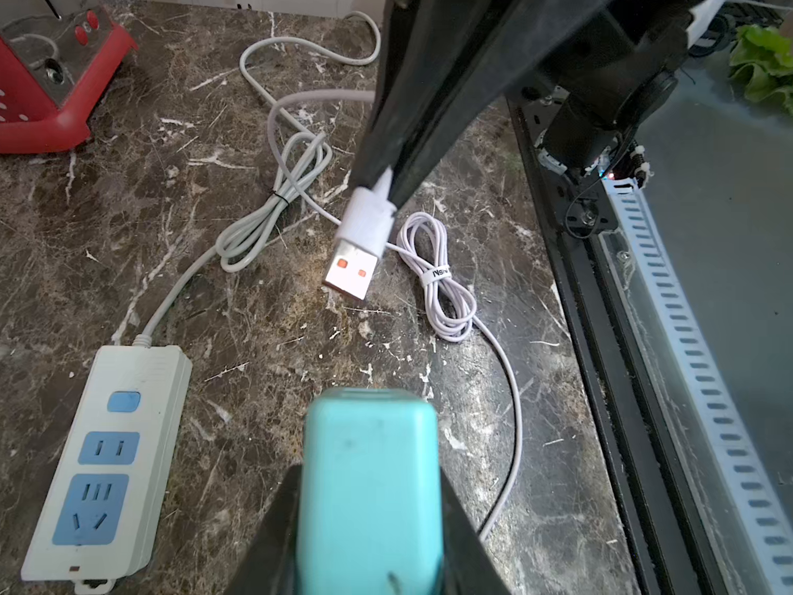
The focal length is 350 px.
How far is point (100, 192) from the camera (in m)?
0.350
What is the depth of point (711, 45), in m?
0.534
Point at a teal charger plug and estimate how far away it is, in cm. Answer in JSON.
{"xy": [369, 505], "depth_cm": 6.2}
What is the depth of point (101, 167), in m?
0.363
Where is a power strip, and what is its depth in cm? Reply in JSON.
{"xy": [95, 533], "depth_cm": 20.4}
